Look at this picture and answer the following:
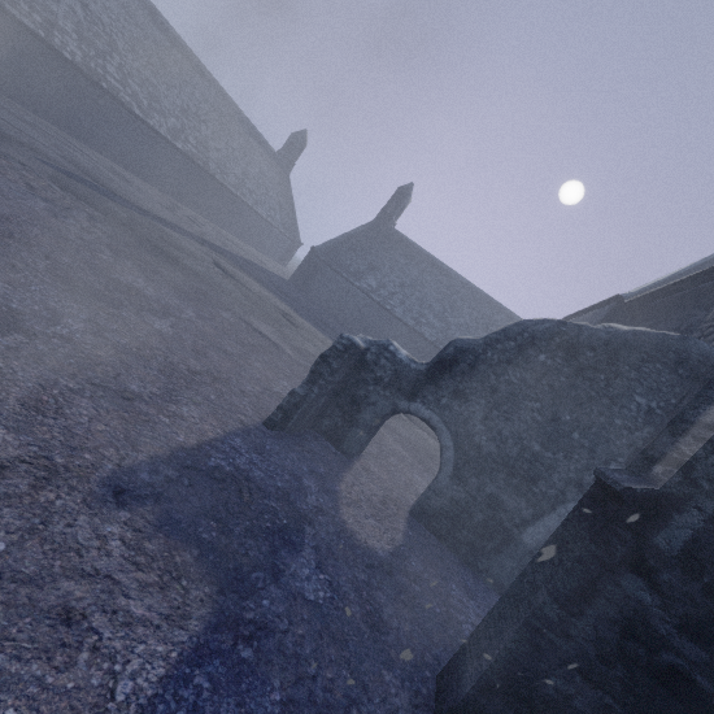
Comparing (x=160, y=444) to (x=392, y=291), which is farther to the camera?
(x=392, y=291)

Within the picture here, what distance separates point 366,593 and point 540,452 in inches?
135

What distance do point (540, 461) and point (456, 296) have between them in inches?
1151

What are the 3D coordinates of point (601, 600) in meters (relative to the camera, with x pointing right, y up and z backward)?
(1.68, -1.67, -2.77)

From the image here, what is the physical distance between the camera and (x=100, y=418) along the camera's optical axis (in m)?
3.75

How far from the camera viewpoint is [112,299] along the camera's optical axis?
20.8 ft

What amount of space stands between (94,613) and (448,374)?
522 cm

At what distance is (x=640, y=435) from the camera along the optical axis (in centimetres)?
563

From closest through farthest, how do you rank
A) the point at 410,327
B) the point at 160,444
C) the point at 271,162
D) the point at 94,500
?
the point at 94,500
the point at 160,444
the point at 410,327
the point at 271,162

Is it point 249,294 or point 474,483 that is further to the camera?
point 249,294

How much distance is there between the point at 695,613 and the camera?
2630 mm

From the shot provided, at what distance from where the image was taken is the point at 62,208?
8905mm

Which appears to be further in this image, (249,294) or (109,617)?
(249,294)

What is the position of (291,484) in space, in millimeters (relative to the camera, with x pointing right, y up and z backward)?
(-756, -1500, -4896)

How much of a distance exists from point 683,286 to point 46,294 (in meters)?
12.6

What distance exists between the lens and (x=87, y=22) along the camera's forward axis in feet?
68.9

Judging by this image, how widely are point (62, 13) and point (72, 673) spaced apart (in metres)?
27.2

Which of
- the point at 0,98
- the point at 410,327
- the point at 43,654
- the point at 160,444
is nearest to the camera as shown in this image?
the point at 43,654

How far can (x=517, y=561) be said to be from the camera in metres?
5.94

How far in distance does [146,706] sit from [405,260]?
3469 cm

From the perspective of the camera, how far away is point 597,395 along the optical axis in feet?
19.1

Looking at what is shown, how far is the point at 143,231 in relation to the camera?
12266 millimetres

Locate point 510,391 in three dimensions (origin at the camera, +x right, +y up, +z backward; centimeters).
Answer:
(234, -52, -620)
